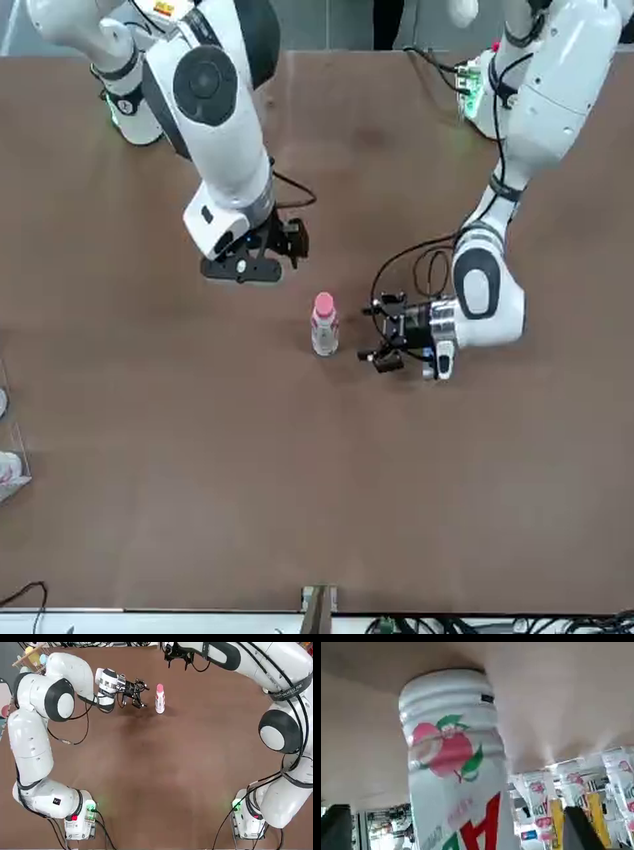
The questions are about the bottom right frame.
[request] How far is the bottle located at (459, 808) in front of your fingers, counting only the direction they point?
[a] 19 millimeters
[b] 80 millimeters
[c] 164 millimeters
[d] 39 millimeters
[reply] [d]
